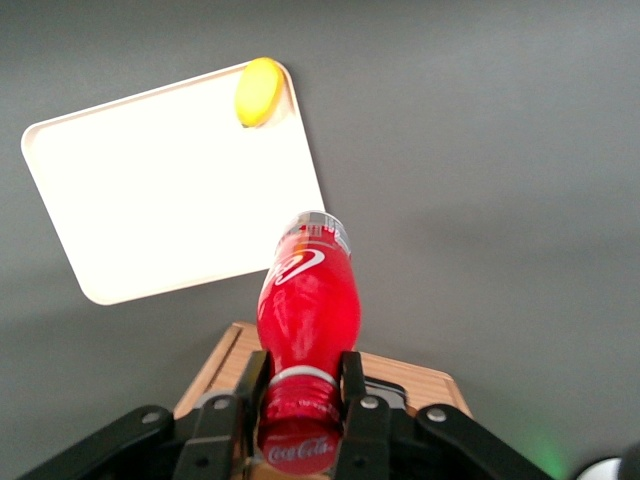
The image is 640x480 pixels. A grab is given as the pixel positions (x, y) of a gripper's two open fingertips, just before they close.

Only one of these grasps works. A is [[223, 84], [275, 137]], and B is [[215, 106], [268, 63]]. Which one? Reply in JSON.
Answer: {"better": "A", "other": "finger_hits_object"}

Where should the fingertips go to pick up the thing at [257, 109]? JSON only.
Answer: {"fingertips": [[235, 83], [285, 107]]}

